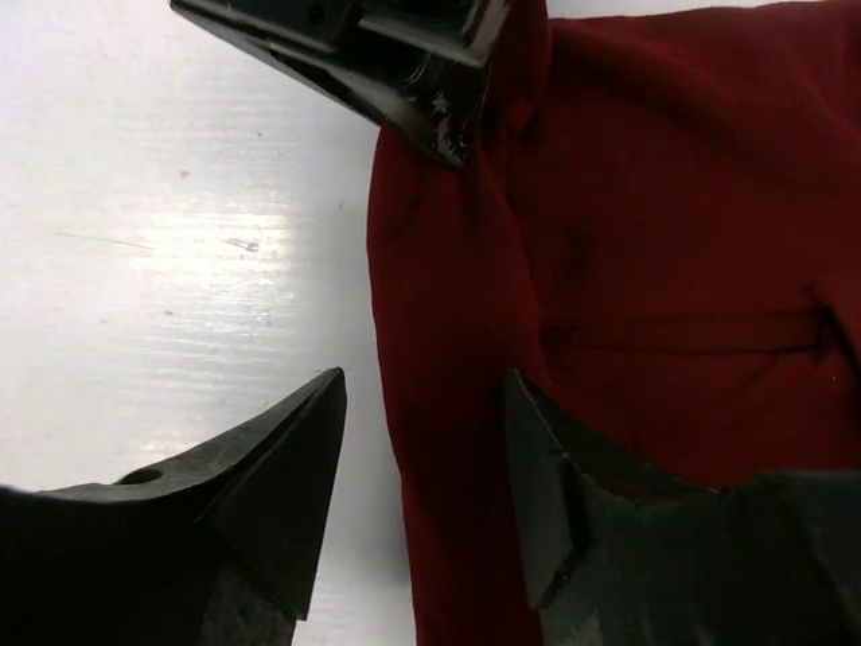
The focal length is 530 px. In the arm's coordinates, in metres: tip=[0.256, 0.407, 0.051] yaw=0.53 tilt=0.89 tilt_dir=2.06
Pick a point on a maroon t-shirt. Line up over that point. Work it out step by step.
Maroon t-shirt: pixel (641, 242)
Where the gripper would land: (422, 382)
Gap right in the image ≈ 0.077 m
Gap up in the image ≈ 0.046 m
Image right, in the arm's axes = (cos(yaw), sin(yaw)) = (cos(0.53), sin(0.53)) = (0.863, 0.506)
Image up, in the arm's axes = (-sin(yaw), cos(yaw)) = (-0.506, 0.863)
Move = gap right × image right + gap up × image up = 0.077 × (0.863, 0.506) + 0.046 × (-0.506, 0.863) = (0.043, 0.079) m
Target = tip + move = (0.256, 0.407) + (0.043, 0.079) = (0.299, 0.486) m
Length of the move = √(0.043² + 0.079²) = 0.090 m
Already lined up (within 0.02 m)? 0.090 ≥ 0.02, so no
